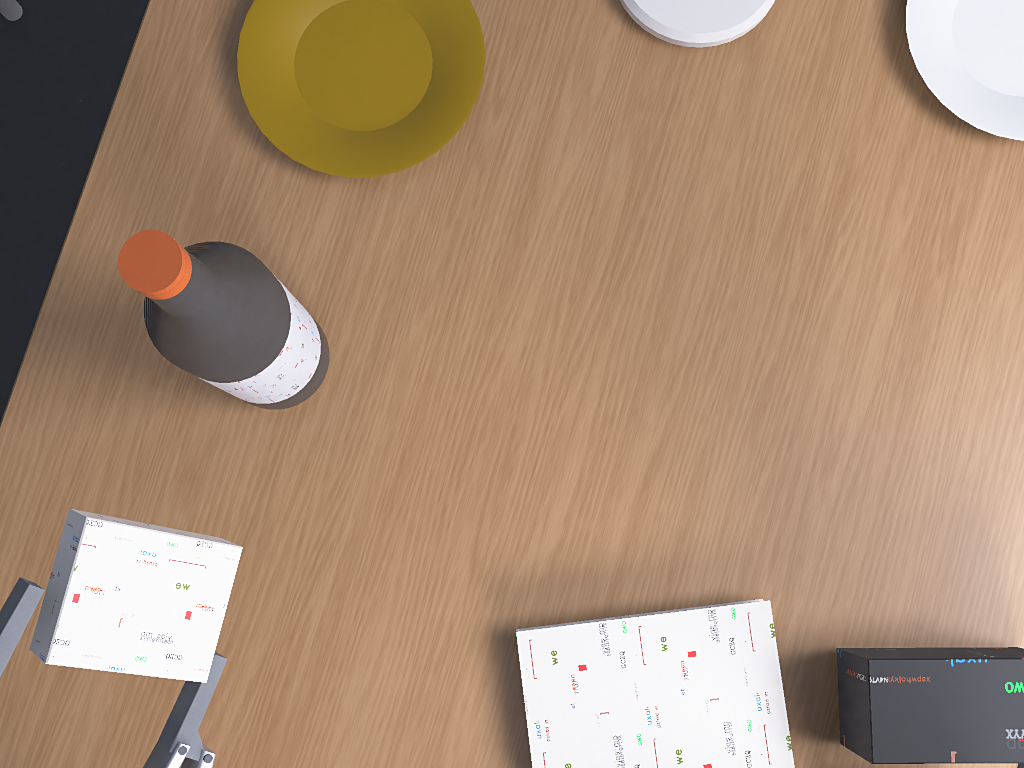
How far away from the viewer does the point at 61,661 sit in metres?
0.56

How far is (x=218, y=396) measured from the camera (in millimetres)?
860

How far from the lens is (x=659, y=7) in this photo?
877 millimetres

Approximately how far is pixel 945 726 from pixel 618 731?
0.677ft

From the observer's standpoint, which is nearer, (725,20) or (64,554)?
(64,554)

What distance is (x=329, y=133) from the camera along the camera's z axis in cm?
87.6

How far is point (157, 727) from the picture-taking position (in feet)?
2.73

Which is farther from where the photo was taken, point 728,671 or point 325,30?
point 325,30

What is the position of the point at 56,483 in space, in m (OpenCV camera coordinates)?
(-0.320, 0.070, 0.853)

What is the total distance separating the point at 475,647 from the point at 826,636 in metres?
0.24

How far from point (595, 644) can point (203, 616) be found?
0.30 m

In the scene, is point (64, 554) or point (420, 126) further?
point (420, 126)

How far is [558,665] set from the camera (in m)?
0.81

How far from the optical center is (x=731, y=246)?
0.87 meters

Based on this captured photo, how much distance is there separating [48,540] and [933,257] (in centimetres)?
65.8

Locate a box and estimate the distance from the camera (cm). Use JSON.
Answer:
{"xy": [932, 704], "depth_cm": 75.9}

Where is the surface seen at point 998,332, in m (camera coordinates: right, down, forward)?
(0.347, -0.037, 0.865)

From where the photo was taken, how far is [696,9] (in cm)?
87.7
